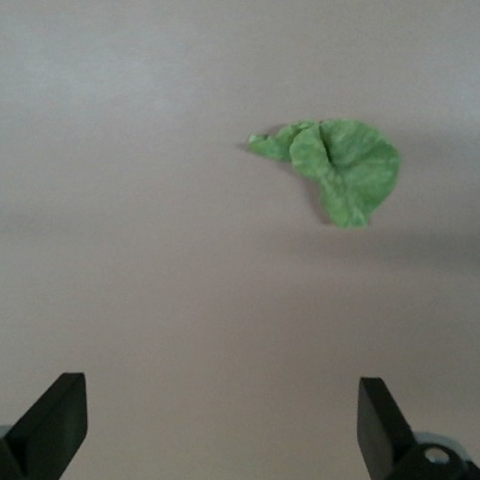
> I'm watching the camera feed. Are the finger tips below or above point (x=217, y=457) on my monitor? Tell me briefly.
In the image, the finger tips are above point (x=217, y=457).
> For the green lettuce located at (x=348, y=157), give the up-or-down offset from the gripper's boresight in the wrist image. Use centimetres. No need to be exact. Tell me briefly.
10cm up relative to the gripper axis.
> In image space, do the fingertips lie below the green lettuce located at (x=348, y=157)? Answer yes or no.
Yes.
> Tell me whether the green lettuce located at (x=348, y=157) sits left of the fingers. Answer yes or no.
No.
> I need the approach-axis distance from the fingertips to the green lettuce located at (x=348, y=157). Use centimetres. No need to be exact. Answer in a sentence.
I'd say 29cm.
